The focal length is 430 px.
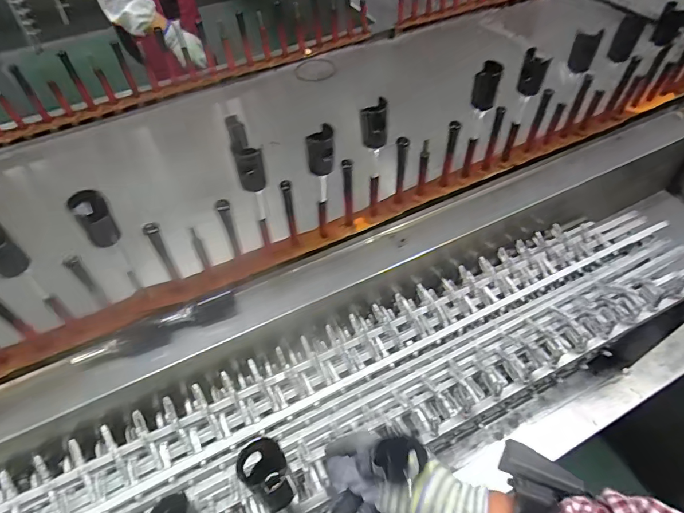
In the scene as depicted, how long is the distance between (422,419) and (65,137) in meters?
0.986

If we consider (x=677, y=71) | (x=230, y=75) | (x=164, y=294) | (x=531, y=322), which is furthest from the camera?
(x=230, y=75)

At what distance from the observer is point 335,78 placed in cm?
115.3

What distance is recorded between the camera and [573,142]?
937mm

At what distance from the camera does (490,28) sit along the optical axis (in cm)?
126.2

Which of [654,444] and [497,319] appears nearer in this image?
[497,319]

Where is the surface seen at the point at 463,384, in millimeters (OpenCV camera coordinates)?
(198, 209, 699)

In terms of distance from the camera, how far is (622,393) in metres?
0.780

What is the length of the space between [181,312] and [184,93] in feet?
2.226

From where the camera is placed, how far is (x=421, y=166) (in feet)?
2.555

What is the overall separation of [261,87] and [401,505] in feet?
3.485

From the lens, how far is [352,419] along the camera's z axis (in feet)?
2.193

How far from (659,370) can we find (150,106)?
4.060 feet

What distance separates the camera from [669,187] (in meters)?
1.065

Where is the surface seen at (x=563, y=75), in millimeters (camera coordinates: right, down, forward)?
(402, -328, 780)

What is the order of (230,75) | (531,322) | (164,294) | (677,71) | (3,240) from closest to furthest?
(3,240)
(164,294)
(531,322)
(677,71)
(230,75)

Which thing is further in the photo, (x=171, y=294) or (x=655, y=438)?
(x=655, y=438)

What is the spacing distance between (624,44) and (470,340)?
1.981 feet

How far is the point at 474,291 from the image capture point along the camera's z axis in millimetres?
796

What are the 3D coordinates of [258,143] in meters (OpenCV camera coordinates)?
(-0.232, -0.313, 1.188)

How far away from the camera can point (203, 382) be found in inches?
28.99

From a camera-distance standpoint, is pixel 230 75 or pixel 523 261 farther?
pixel 230 75

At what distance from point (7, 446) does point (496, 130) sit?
3.145 ft
